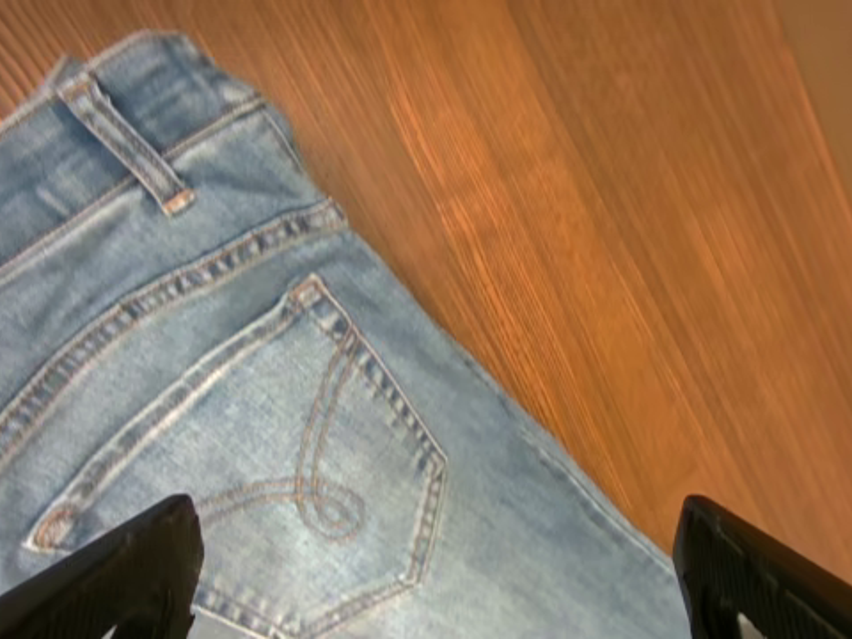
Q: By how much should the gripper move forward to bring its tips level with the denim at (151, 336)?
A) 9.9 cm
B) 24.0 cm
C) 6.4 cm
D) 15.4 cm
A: D)
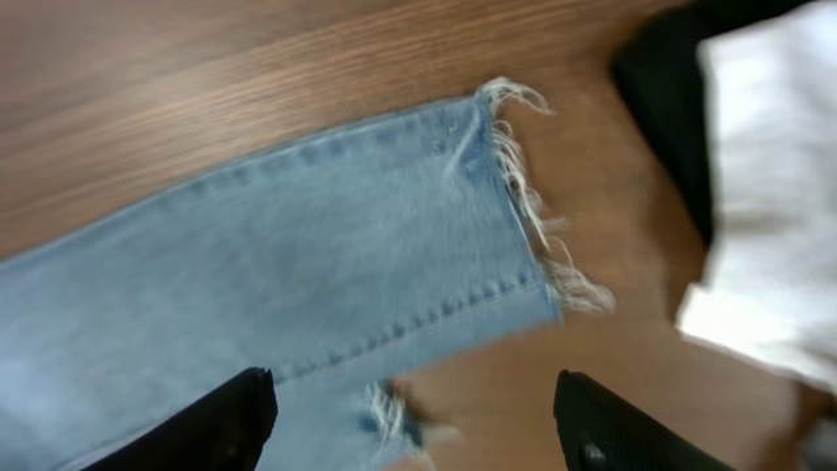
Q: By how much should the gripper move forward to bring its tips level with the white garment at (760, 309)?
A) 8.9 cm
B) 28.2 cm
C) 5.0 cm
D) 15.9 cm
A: A)
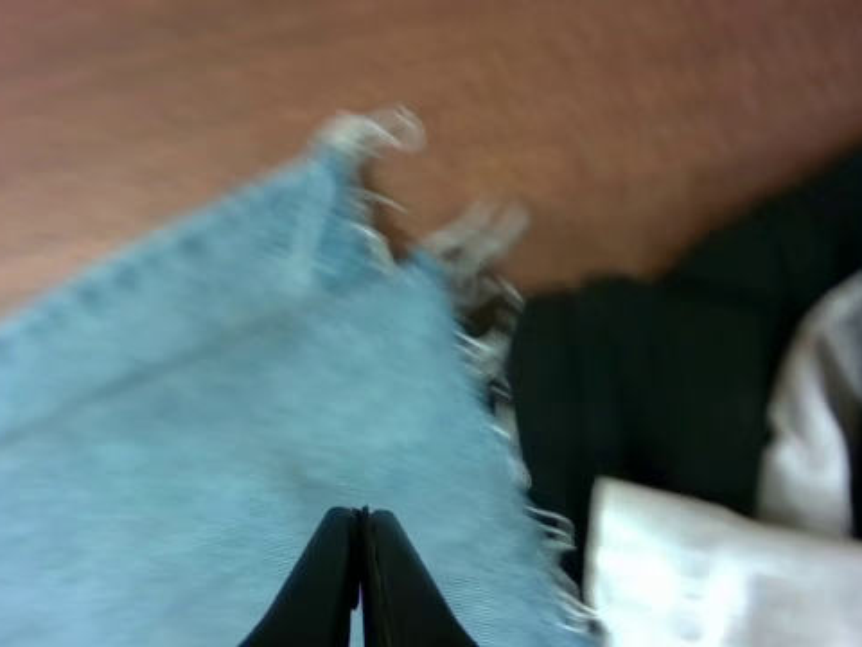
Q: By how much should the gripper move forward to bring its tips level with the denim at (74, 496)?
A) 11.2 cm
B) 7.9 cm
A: B)
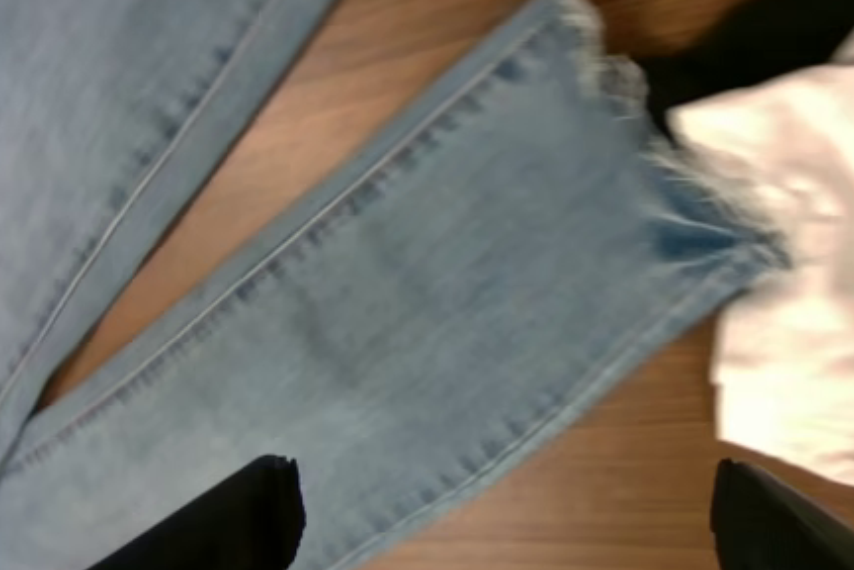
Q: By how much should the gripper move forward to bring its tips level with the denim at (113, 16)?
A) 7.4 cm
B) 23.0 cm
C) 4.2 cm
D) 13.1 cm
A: B)
